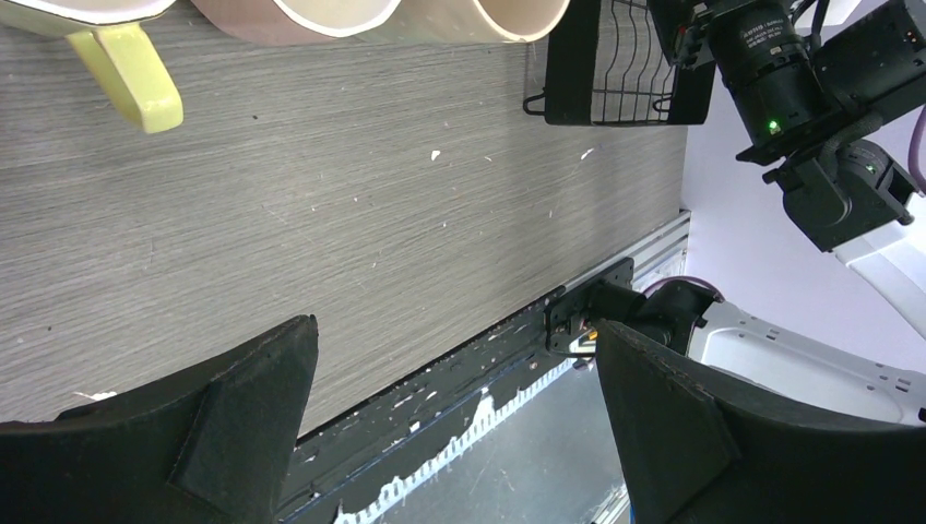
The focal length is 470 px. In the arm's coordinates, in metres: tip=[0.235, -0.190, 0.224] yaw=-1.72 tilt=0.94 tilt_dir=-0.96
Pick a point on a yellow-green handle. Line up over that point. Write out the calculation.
Yellow-green handle: pixel (117, 54)
Spot straight below the gripper: (223, 226)
Offset right in the image ≈ -0.058 m
Offset up in the image ≈ 0.084 m
Image right, in the arm's axes = (cos(yaw), sin(yaw)) = (cos(-1.72), sin(-1.72)) = (-0.149, -0.989)
Image up, in the arm's axes = (-sin(yaw), cos(yaw)) = (0.989, -0.149)
Move = offset right · image right + offset up · image up = -0.058 · (-0.149, -0.989) + 0.084 · (0.989, -0.149) = (0.092, 0.045) m
New position = tip + move = (0.235, -0.190) + (0.092, 0.045) = (0.327, -0.145) m
Distance to move = √(0.092² + 0.045²) = 0.102 m
Lined up before the move (within 0.02 m)? 0.102 ≥ 0.02, so no
